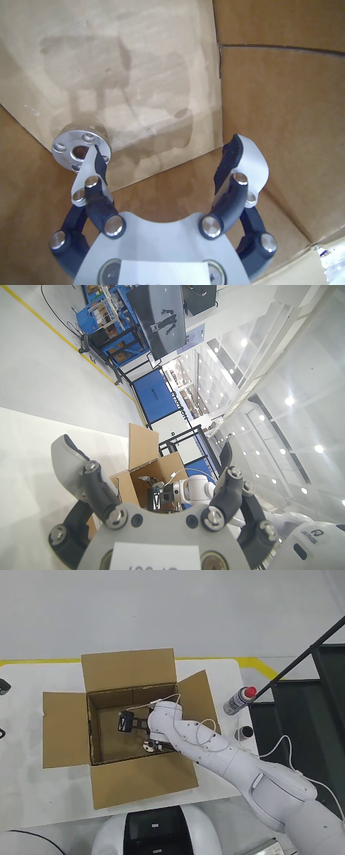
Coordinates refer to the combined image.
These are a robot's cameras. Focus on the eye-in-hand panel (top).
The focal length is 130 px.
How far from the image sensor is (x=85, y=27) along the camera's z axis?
95mm

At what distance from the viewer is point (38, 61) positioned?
9.9cm

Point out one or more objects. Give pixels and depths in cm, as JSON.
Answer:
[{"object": "smooth brown cardboard box", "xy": [162, 67], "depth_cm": 12.5}]

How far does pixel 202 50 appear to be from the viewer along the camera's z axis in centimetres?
12.8

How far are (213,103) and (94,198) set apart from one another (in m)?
0.158

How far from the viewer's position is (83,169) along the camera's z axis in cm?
9.1

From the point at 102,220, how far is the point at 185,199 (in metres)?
0.136

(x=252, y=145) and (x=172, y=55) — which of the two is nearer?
(x=252, y=145)

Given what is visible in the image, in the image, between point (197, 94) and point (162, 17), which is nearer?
point (162, 17)

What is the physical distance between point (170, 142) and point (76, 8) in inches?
6.15

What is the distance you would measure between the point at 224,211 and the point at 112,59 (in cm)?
14.0

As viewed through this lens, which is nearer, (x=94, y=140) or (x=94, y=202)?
(x=94, y=202)

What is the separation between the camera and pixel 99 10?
9.2cm

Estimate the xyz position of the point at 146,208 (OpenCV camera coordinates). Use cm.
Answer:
(-2.7, 9.9, 17.7)

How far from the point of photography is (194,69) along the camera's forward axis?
13.5cm

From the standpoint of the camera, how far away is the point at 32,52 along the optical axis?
3.70 inches

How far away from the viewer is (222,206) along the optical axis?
6.2cm

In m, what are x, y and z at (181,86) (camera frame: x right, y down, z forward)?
(0.017, -0.056, 0.141)
